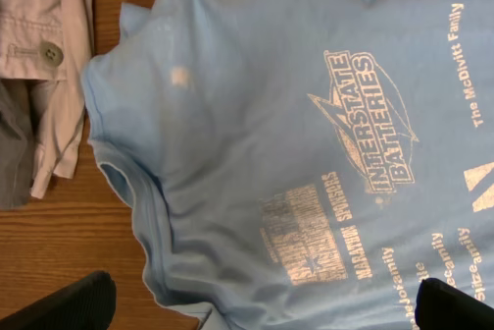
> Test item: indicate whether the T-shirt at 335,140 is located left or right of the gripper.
right
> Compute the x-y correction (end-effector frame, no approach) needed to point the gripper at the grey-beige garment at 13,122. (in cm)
left: 18.1, up: 0.8
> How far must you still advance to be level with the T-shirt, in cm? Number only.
17.0
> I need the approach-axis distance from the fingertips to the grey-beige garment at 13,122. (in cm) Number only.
14.7
